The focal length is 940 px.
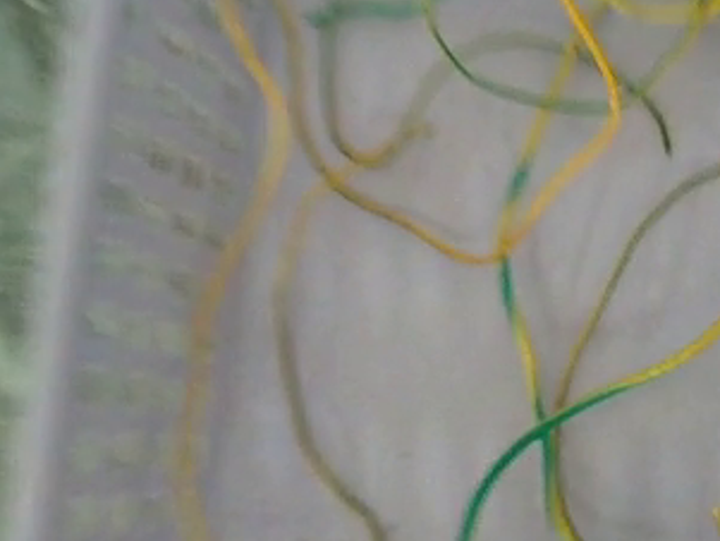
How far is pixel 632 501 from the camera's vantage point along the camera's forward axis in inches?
9.22

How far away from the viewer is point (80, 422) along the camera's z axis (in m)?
0.21

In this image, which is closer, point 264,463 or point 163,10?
point 163,10

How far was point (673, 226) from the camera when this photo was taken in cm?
24.4

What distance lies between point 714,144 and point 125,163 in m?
0.15

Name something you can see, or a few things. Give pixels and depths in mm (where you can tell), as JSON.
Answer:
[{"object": "cables", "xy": [635, 238]}, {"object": "lilac basket", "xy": [130, 211], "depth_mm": 226}]

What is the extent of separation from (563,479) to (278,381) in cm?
8.5

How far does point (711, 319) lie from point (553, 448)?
5.3 cm

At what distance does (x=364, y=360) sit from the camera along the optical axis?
0.865 feet

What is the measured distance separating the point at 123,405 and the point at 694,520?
0.14 meters

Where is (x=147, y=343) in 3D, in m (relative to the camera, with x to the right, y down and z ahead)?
(-0.052, 0.018, 0.233)

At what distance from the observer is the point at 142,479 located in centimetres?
23.2

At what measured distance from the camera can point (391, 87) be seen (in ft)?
0.91

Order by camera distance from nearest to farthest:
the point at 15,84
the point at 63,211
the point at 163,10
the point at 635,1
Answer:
1. the point at 63,211
2. the point at 163,10
3. the point at 635,1
4. the point at 15,84

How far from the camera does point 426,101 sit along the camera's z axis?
0.27 m

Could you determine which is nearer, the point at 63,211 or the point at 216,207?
the point at 63,211

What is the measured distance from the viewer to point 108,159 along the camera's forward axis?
0.716ft

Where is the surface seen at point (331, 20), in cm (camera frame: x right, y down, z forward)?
(-0.8, -7.5, 28.7)
